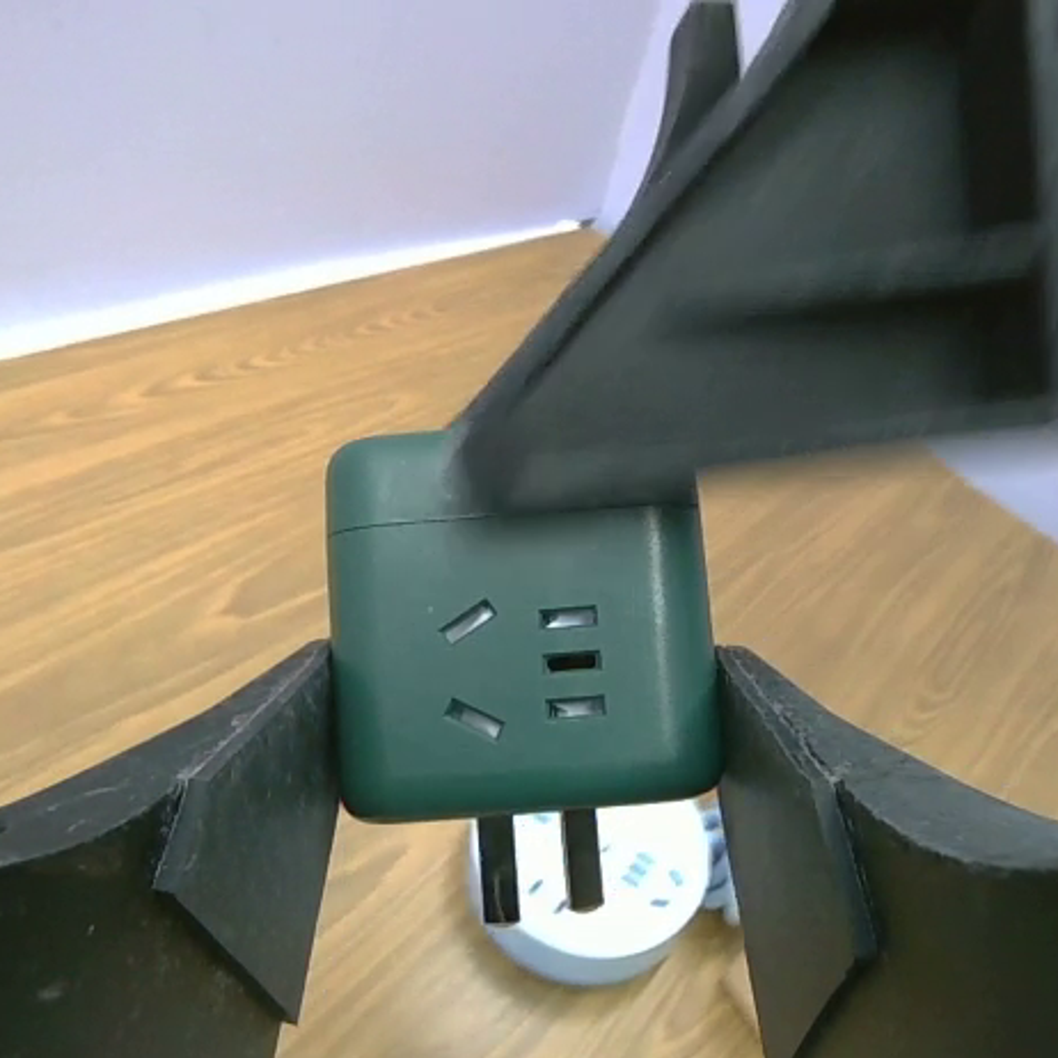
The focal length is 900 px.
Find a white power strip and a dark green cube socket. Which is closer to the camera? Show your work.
White power strip: pixel (656, 846), depth ≈ 37.7 cm
Dark green cube socket: pixel (523, 662), depth ≈ 12.5 cm
Depths: 12.5 < 37.7
Answer: dark green cube socket
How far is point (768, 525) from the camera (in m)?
0.61
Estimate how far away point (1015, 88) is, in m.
0.12
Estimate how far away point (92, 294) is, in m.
0.57
